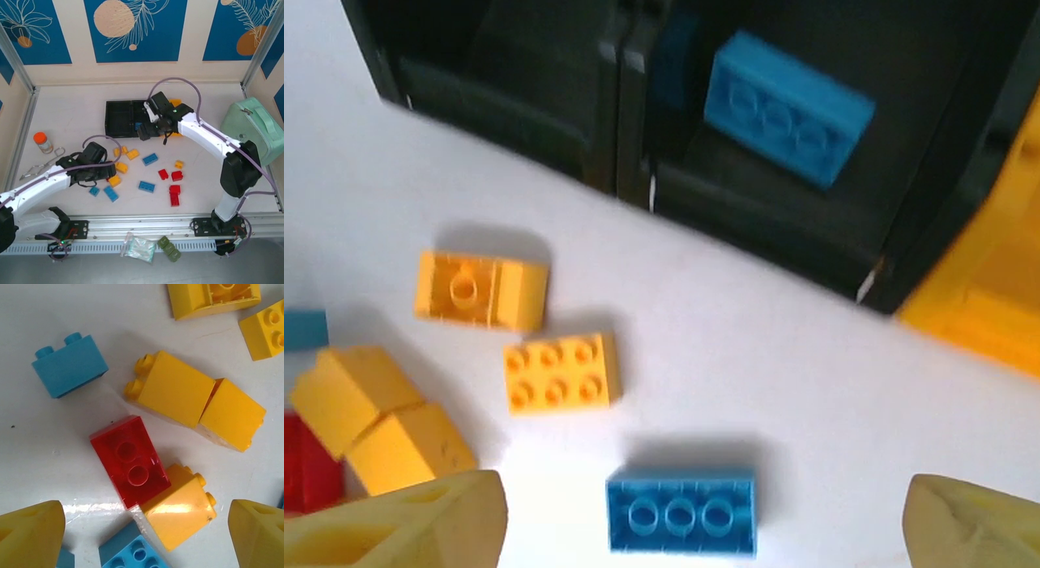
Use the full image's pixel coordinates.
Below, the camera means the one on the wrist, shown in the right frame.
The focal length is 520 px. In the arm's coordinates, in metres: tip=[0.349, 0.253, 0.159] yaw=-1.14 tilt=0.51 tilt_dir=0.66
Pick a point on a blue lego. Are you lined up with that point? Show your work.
Blue lego: pixel (681, 513)
Spot straight below the gripper: (743, 395)
Offset right in the image: about -0.026 m
Offset up in the image: about -0.049 m
Image right, in the arm's axes = (cos(yaw), sin(yaw)) = (cos(-1.14), sin(-1.14)) = (0.418, -0.909)
Image up, in the arm's axes = (-sin(yaw), cos(yaw)) = (0.909, 0.418)
Move = offset right * image right + offset up * image up = -0.026 * (0.418, -0.909) + (-0.049) * (0.909, 0.418) = (-0.055, 0.003) m
New position = tip + move = (0.349, 0.253) + (-0.055, 0.003) = (0.294, 0.256) m
Distance to move = sqrt((-0.055)^2 + 0.003^2) = 0.055 m
Lined up (within 0.02 m)? 0.055 >= 0.02, so no
